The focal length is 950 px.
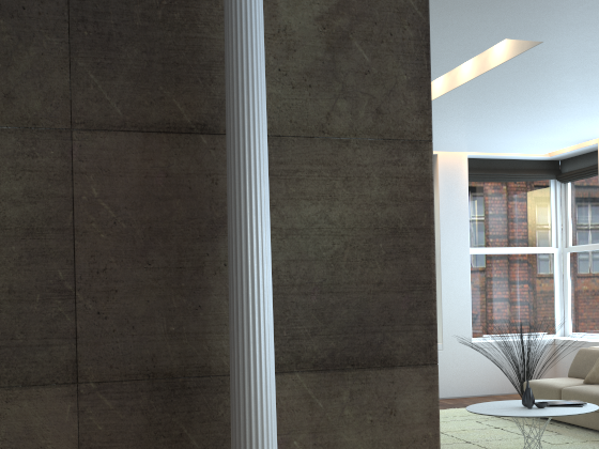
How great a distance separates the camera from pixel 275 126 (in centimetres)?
409

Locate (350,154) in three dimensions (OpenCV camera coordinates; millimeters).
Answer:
(223, -304, 4159)

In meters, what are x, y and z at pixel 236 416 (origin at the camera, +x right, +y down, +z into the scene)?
(-0.24, 0.75, 3.68)

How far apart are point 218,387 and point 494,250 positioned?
8565mm

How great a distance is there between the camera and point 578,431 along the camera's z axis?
27.2 ft

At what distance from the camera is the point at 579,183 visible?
11.9 metres

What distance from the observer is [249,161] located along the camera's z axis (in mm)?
3740

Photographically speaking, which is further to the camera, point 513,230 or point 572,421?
point 513,230

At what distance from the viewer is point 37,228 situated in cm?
383

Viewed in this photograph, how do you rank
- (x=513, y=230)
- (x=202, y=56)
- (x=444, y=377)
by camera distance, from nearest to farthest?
(x=202, y=56)
(x=444, y=377)
(x=513, y=230)

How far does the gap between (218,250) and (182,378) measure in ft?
1.80

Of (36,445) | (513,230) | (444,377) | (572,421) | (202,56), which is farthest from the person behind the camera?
(513,230)

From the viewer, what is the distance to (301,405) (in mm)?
4020

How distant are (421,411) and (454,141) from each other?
6.81 meters

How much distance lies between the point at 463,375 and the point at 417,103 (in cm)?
772

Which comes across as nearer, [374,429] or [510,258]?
[374,429]

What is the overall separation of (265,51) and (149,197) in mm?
793

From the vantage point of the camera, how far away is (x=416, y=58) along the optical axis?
4.27 m

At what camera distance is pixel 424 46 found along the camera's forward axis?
4281 mm

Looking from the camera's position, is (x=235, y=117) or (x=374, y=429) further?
(x=374, y=429)

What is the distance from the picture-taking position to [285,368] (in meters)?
4.02

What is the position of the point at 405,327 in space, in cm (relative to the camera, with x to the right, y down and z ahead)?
(47, 46, 416)

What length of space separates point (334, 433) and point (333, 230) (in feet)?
2.88
